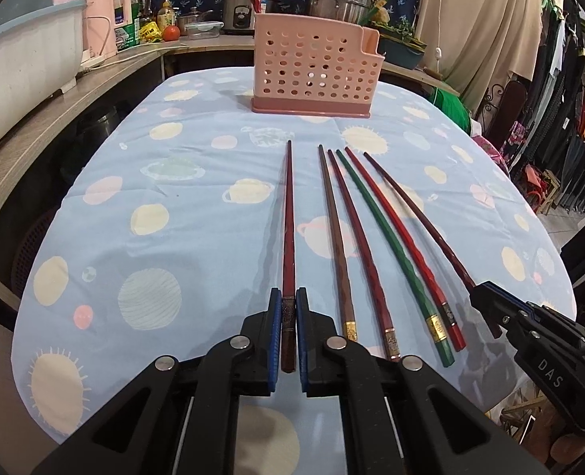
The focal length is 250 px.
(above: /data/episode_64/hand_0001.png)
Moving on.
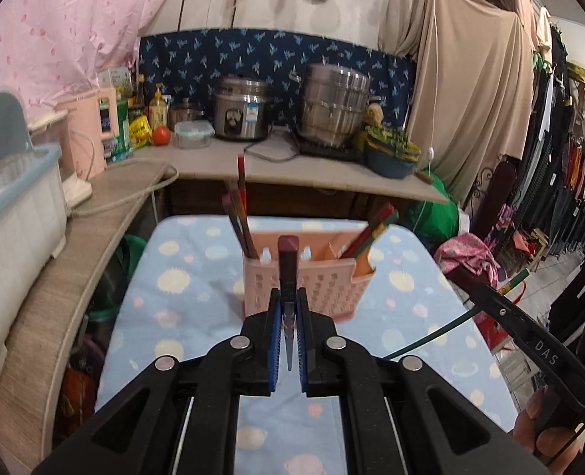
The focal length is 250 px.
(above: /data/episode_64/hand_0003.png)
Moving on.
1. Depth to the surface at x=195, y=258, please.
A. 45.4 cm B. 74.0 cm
A. 45.4 cm
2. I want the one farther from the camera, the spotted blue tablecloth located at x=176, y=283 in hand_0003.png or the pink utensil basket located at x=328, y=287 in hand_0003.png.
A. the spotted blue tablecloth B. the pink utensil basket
A. the spotted blue tablecloth
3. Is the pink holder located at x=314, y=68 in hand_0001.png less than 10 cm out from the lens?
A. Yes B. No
B. No
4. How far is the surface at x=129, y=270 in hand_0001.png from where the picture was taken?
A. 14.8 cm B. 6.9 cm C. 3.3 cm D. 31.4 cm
A. 14.8 cm
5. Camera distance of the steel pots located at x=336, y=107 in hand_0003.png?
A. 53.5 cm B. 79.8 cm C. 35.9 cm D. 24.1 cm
B. 79.8 cm
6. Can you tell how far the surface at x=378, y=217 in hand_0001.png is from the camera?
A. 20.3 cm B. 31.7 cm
A. 20.3 cm
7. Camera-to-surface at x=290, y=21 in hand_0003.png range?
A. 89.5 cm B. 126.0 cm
A. 89.5 cm
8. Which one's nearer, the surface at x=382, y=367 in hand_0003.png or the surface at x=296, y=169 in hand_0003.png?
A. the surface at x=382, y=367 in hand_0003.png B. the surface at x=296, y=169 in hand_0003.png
A. the surface at x=382, y=367 in hand_0003.png
